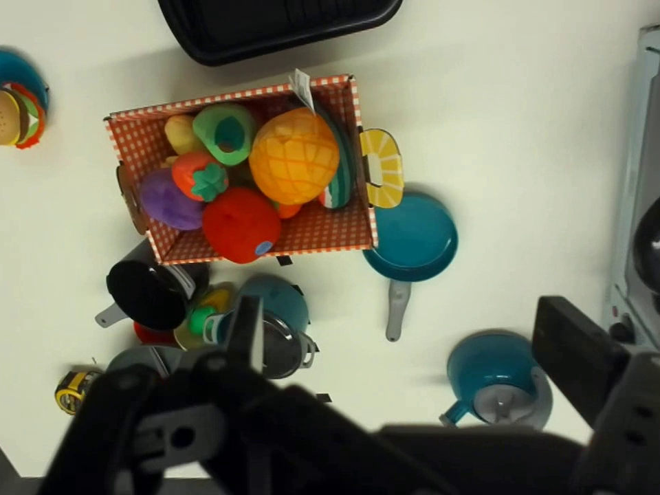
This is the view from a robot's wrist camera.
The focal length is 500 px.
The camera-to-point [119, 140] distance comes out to five hundred twenty-nine millimetres.
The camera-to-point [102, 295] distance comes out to seven hundred fifty-four millimetres.
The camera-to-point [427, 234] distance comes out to six hundred twenty-two millimetres.
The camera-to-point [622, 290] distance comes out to five hundred seventy-four millimetres.
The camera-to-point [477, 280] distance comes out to six hundred fifty-five millimetres.
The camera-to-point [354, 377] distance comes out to seven hundred sixty-two millimetres.
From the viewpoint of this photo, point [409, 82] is five hundred fifty-three millimetres away.
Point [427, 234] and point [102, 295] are four hundred ninety-four millimetres apart.
